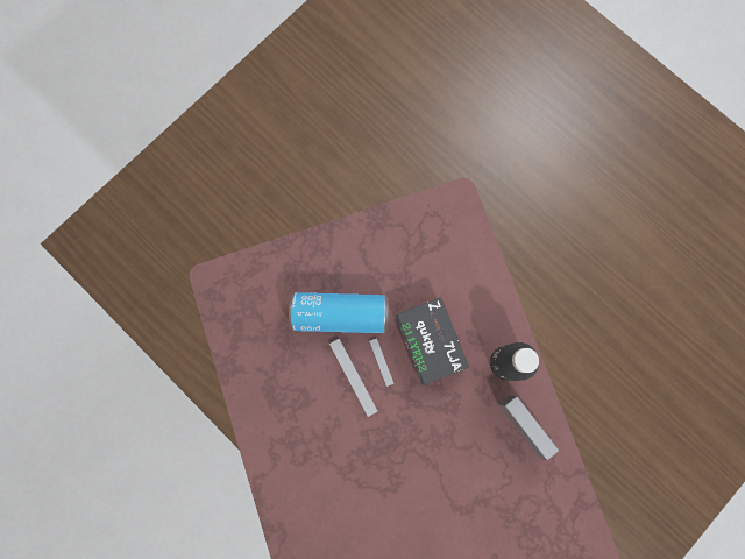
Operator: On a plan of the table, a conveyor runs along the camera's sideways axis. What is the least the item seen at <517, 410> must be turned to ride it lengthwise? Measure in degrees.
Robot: 53
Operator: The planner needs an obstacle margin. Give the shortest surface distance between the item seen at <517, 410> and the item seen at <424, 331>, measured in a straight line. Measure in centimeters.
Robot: 6.7
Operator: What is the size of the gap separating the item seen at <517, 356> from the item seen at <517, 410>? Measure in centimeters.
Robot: 2.0
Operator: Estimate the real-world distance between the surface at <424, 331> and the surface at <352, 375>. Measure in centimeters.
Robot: 12.0
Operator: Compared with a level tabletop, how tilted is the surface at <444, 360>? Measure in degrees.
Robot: 0
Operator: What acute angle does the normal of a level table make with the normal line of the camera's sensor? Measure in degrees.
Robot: 10
